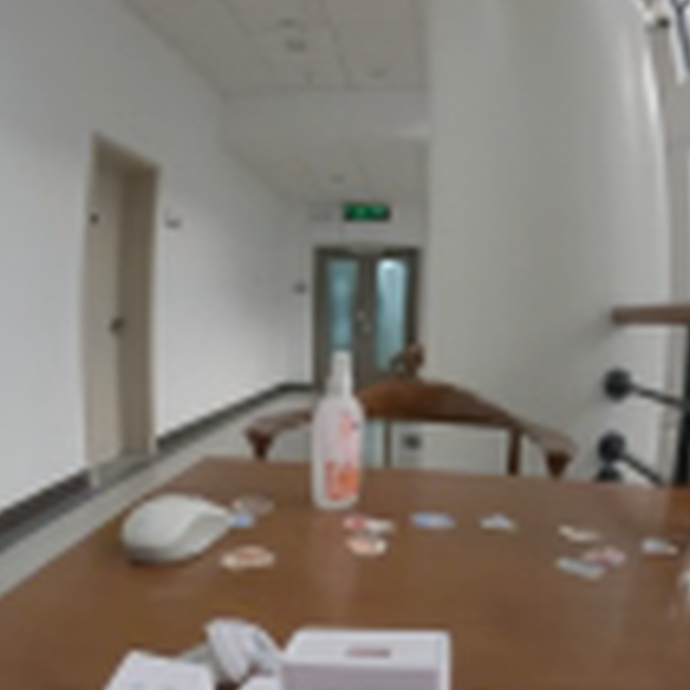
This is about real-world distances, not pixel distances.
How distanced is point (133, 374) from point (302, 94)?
9.825ft

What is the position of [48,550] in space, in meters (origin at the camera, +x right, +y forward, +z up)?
(-1.250, 2.036, -0.791)

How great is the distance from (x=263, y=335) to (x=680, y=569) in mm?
6005

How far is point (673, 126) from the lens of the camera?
5.619 meters

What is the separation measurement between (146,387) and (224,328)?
5.171 ft

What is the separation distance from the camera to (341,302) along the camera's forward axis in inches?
283.36

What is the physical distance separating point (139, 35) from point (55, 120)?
1214mm

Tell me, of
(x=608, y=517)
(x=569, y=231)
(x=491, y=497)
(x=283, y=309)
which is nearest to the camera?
(x=608, y=517)

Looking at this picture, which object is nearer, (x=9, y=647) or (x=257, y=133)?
(x=9, y=647)

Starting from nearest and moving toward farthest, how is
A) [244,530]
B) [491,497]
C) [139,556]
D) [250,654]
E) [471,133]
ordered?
[250,654] → [139,556] → [244,530] → [491,497] → [471,133]

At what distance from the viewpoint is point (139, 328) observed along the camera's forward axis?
3.627 m

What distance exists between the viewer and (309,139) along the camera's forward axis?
16.472 feet

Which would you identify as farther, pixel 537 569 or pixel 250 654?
pixel 537 569

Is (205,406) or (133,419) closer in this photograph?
(133,419)

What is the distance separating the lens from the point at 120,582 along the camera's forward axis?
0.361 metres

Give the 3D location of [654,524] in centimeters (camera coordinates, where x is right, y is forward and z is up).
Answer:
(32.4, 50.9, -17.1)

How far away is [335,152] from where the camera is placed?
17.608ft

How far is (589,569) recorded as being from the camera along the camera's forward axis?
401 mm

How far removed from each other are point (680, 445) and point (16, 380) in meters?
2.595

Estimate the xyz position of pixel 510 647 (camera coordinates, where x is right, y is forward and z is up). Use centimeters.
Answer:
(9.9, 28.9, -17.3)

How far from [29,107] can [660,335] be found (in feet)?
9.332

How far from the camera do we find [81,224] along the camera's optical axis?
2900 millimetres

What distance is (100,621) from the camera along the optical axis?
0.303m
